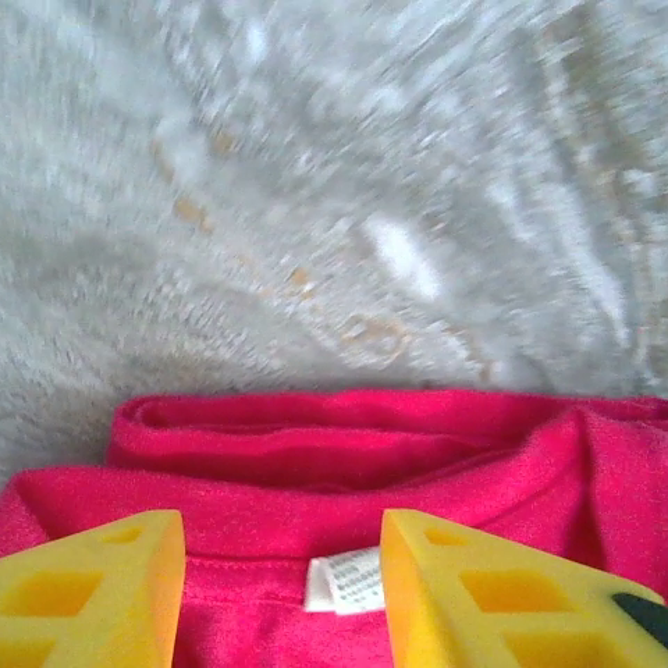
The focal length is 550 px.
Question: Give the distance from the end effector fingertips to the white tag at [343, 581]. Tell me briefly.
Answer: approx 5.0 centimeters

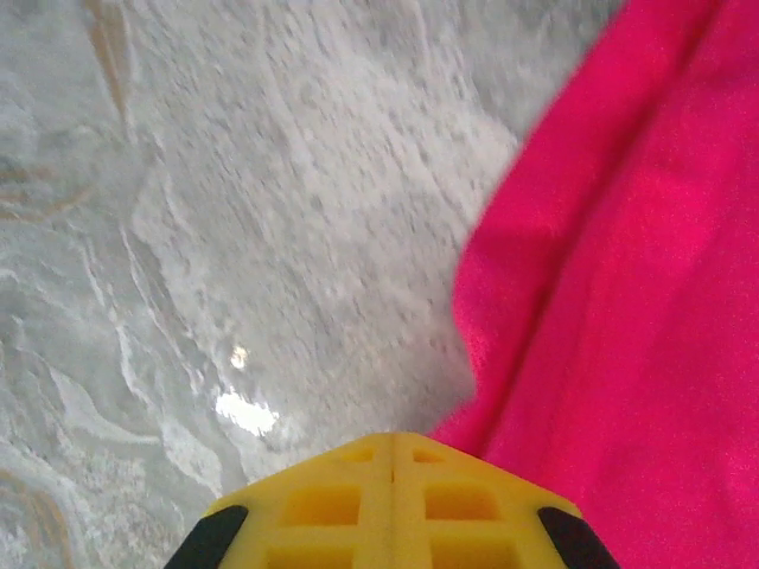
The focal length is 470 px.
Question: Give the distance from the end effector fingertips to the red cloth at [607, 293]. Tell me briefly.
Answer: approx 7.5 centimeters

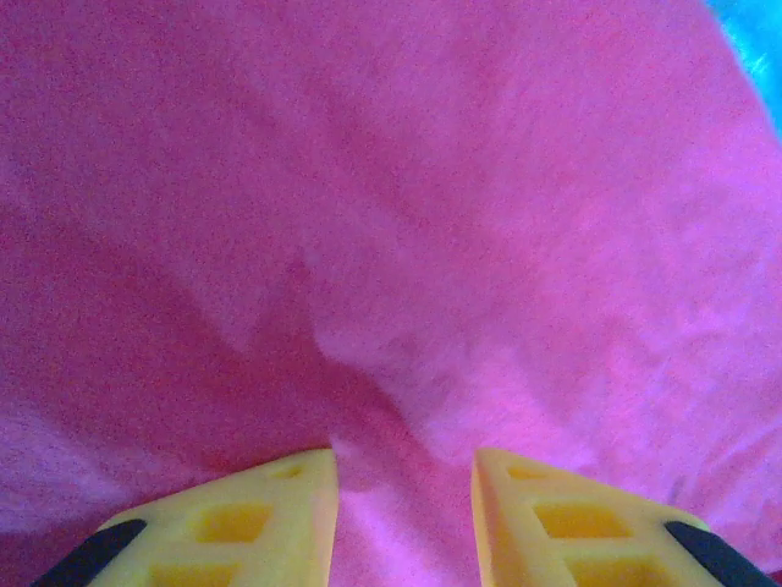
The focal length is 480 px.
Question: Give the distance from the end effector fingertips to the red cloth at [408, 235]. Tell me briefly.
Answer: approx 4.7 centimeters

